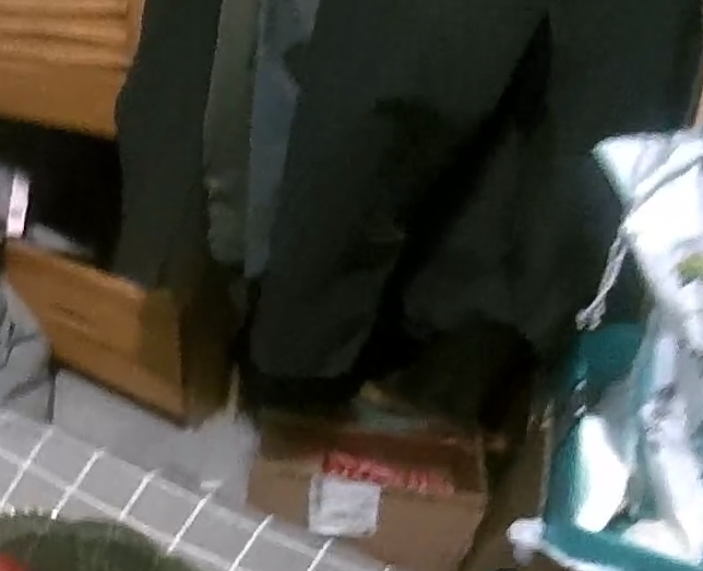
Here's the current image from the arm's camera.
- How far is the surface at 86,223 located from the surface at 543,324, in m? Leave out the unit.
= 0.716
- How far does the camera sit from the surface at 543,324, in m? Leave out the unit.
= 0.588
- How much distance lies between the surface at 149,526 and the surface at 639,110, point to point, in m? Leave out the unit.
= 0.499
- What is the depth value of the surface at 86,223, in m? Leave out the unit.
= 0.990
- How far off is the surface at 468,459 from the surface at 214,132, in m? Leave out the unit.
= 0.467
- Is it the case that the surface at 149,526 is closer to the camera than the surface at 639,110?
= yes
- Does the surface at 468,459 lie beyond 0.43 meters of the camera?
= yes
